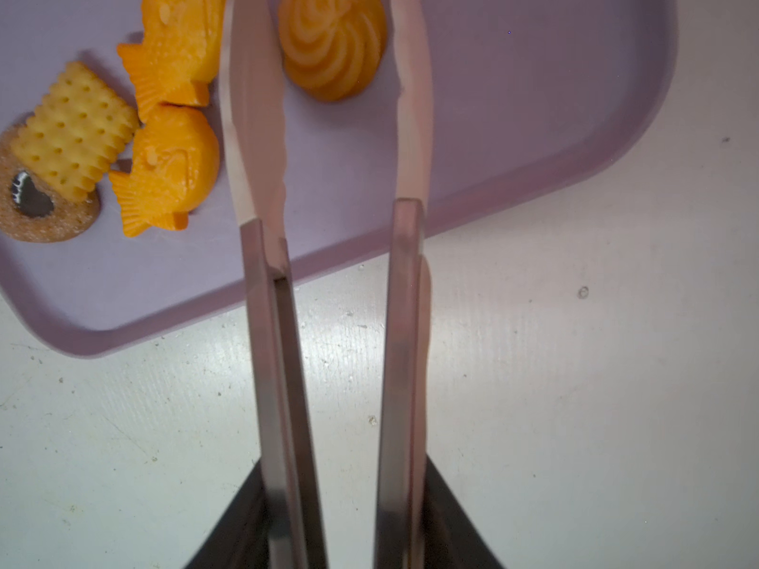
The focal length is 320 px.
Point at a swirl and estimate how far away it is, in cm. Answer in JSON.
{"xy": [332, 46], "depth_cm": 12.0}
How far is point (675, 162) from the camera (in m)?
0.134
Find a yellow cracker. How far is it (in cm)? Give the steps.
Position in the image: (73, 131)
Edges: (41, 178), (109, 88)
Apparent size = √((109 − 41)² + (178 − 88)²) = 113 px
True size ≈ 5.1 cm
Distance = focal length × true size ÷ apparent size = 320 × 5.1 ÷ 113 = 14.4 cm
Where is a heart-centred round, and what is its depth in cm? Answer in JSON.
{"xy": [34, 211], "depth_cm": 16.0}
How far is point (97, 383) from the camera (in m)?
0.201
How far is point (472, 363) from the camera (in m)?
0.172
